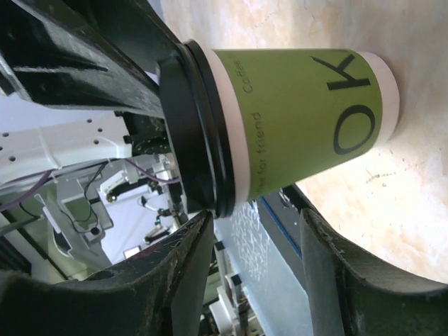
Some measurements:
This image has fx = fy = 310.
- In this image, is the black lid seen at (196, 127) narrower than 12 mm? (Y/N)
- N
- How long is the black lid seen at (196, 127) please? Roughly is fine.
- around 76 mm
